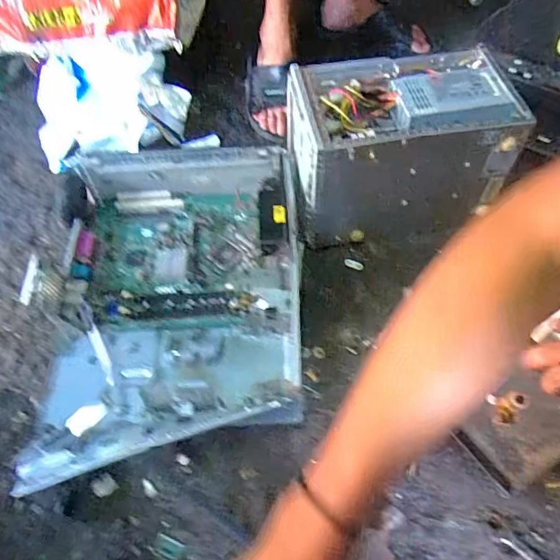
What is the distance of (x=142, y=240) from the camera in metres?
0.728

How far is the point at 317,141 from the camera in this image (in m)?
0.570

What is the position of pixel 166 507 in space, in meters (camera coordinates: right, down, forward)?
(-0.130, 0.261, 0.545)

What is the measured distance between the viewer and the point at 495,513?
524 millimetres

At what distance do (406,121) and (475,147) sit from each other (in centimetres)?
9.4

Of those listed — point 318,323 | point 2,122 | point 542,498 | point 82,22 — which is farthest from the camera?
point 2,122

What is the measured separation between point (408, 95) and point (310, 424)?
1.439 feet

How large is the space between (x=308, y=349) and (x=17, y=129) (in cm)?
71.4

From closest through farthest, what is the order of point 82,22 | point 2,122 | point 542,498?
point 542,498, point 82,22, point 2,122

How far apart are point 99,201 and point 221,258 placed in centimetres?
22.7

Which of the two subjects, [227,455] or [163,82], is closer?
[227,455]

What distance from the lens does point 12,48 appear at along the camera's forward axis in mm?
851

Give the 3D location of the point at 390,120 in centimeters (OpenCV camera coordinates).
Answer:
(15.2, -21.9, 65.3)

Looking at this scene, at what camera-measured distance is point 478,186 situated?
0.663 metres

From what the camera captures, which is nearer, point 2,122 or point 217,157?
point 217,157

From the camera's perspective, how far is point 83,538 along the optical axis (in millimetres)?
520

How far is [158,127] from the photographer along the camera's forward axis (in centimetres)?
85.3

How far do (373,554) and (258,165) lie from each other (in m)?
0.532

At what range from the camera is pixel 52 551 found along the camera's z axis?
1.686 ft

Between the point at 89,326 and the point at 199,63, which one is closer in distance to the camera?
the point at 89,326

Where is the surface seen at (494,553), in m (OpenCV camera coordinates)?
(0.226, 0.288, 0.501)

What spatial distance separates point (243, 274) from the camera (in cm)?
69.0

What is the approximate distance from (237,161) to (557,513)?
605 millimetres
